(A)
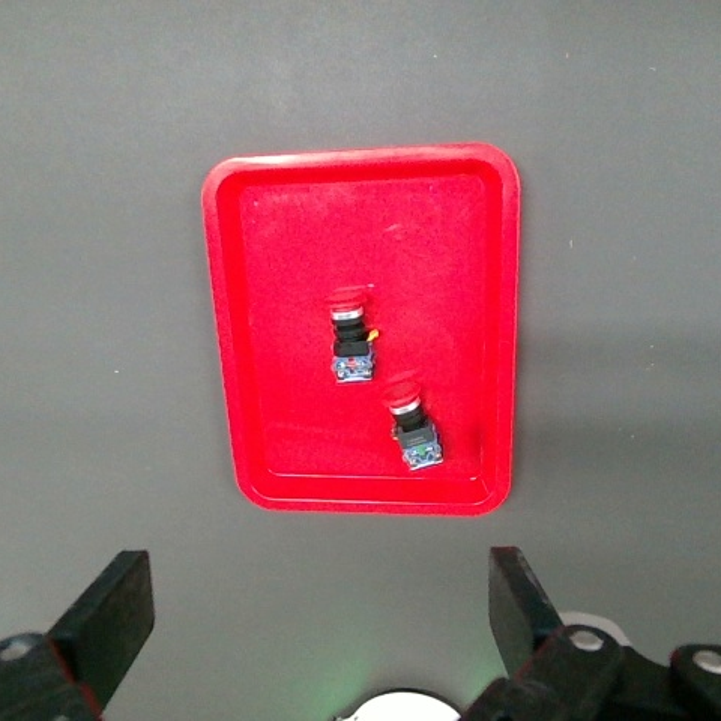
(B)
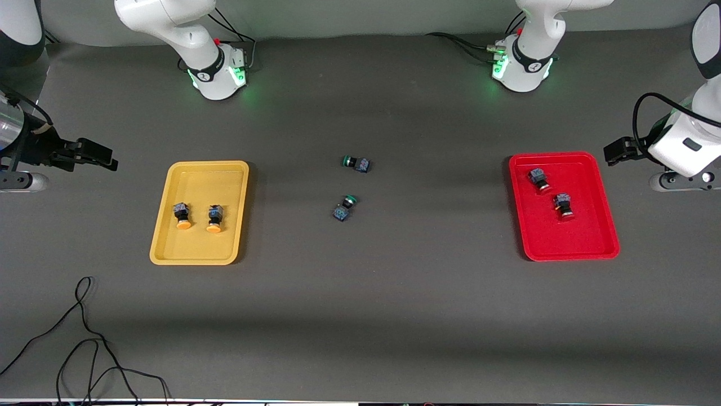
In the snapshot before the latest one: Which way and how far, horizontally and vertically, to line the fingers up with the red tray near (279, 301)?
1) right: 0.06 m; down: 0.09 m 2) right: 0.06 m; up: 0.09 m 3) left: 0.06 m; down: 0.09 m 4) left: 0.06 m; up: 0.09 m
4)
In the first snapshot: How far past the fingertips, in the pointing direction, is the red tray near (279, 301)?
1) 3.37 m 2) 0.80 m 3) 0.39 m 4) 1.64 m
3)
